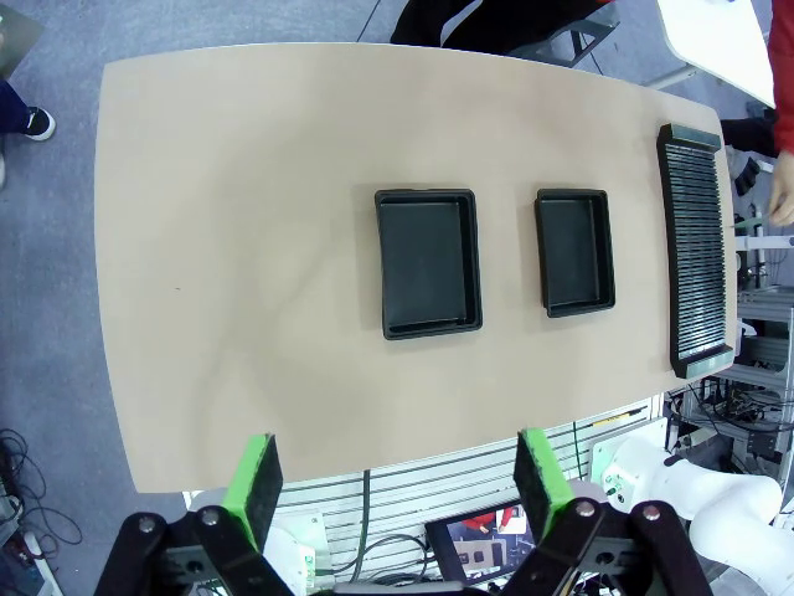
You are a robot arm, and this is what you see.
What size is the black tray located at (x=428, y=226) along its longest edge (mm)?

187

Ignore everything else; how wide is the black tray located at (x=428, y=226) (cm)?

12.8

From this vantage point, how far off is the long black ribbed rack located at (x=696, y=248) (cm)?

73.1

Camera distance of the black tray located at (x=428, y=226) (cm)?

59.9

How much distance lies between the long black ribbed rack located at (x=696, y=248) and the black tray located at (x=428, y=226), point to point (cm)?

55.8

